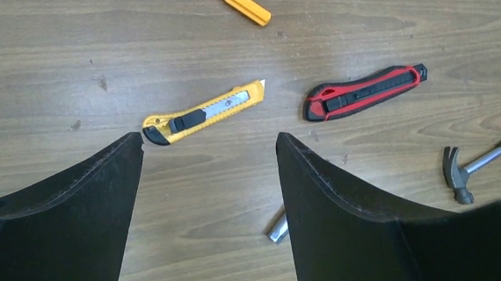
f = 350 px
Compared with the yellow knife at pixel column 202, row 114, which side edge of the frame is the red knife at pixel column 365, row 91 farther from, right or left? left
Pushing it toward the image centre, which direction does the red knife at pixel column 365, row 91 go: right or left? left
